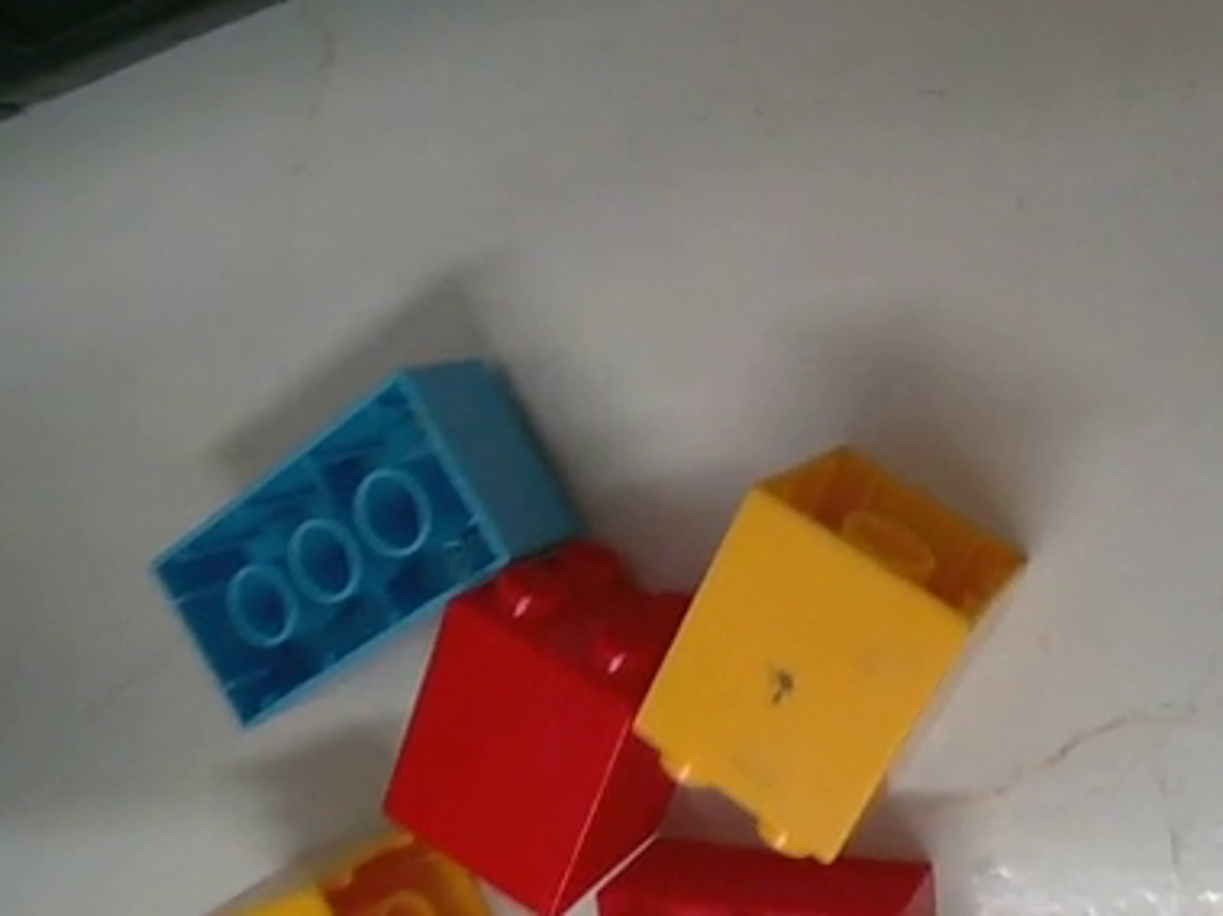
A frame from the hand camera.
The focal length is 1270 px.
(1) If I nudge the yellow lego at (850,588) closer to the blue lego at (427,491), which way does it travel in the photo, right or left?
Solution: Left.
(2) If the robot finishes with the yellow lego at (850,588) and moves on to the blue lego at (427,491), is its sideways motion in the image to the left or right?
Solution: Left.
